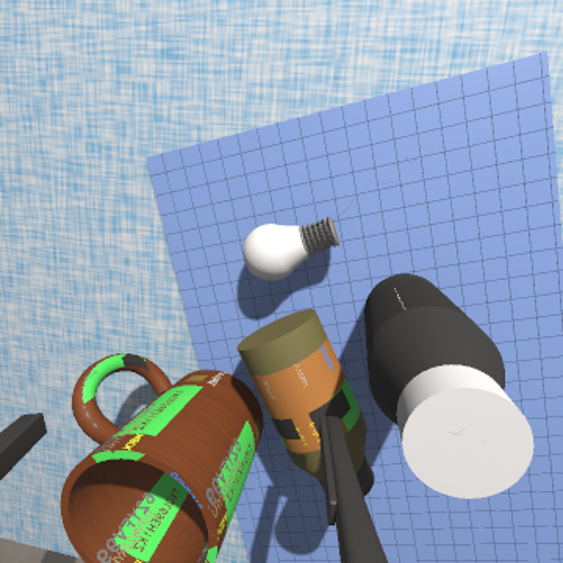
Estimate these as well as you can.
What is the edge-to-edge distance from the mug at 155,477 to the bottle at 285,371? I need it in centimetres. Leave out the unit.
1.6
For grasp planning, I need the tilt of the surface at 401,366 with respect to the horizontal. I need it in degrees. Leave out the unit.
68
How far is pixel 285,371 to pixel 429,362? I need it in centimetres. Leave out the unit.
8.3
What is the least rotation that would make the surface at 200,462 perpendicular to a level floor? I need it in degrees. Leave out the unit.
1
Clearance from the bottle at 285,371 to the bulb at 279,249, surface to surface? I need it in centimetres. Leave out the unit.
2.3
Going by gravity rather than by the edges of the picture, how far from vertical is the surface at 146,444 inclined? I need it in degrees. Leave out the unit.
0
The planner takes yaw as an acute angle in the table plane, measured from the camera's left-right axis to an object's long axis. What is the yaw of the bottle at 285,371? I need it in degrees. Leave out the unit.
65
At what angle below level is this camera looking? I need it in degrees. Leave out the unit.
73
